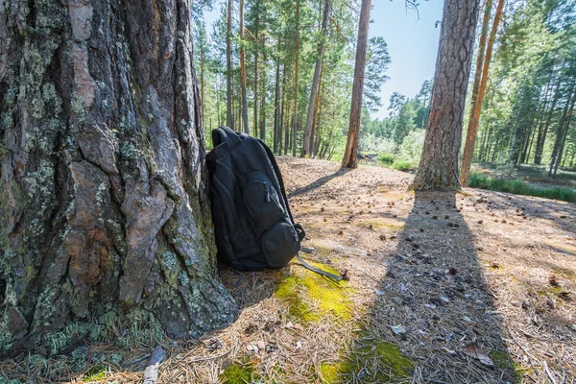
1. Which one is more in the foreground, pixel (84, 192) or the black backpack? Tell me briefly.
Looks like pixel (84, 192).
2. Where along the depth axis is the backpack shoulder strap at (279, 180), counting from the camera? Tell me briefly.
Roughly 1.033m.
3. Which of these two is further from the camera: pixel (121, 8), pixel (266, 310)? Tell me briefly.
That's pixel (266, 310).
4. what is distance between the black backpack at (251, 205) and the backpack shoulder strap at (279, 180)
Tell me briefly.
I'd say 0.170m.
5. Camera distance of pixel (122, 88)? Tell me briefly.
Roughly 0.689m from the viewpoint.
